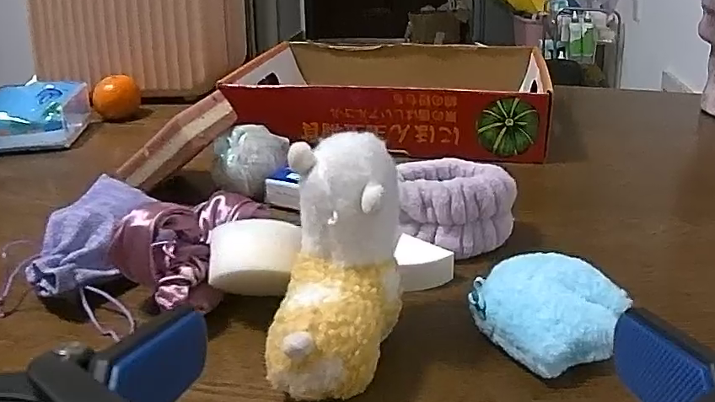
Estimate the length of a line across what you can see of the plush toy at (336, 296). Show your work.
Real size ≈ 12.9 cm
Opposite edges: (324, 399), (356, 133)
Size in the image = √((356 - 324)² + (399 - 133)²) = 268 px
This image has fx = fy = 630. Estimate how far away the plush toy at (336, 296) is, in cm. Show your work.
Distance = focal length · real size / size in the image = 630 · 12.9 / 268 = 30.3 cm
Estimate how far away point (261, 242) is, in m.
0.34
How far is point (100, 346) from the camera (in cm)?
33.0
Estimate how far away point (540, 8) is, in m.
2.72
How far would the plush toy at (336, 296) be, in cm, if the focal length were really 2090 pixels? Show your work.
Distance = focal length · real size / size in the image = 2090 · 12.9 / 268 = 100.6 cm
